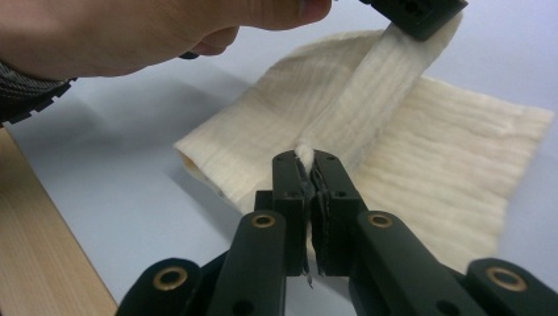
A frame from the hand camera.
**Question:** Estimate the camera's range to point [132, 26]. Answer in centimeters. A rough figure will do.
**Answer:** about 13 cm

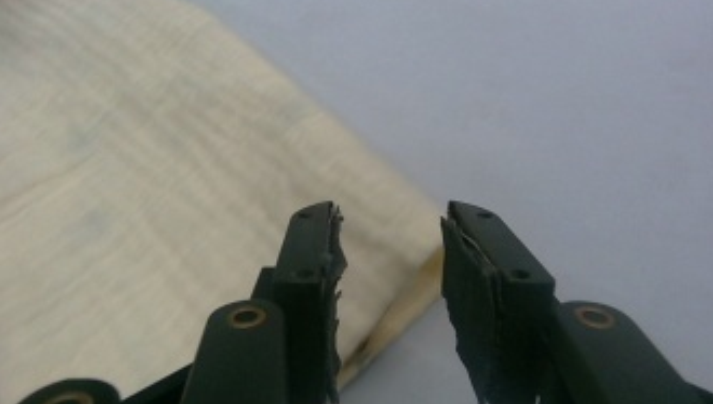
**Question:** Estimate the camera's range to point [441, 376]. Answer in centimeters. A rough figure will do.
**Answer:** about 14 cm

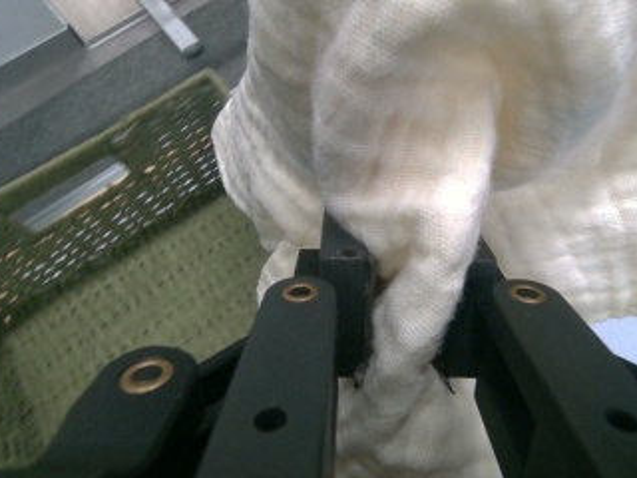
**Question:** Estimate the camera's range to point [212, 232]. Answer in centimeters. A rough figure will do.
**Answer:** about 39 cm

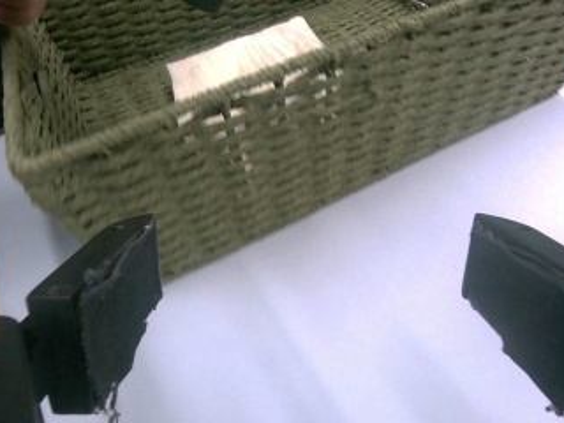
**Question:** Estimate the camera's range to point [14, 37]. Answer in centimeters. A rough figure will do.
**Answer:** about 21 cm

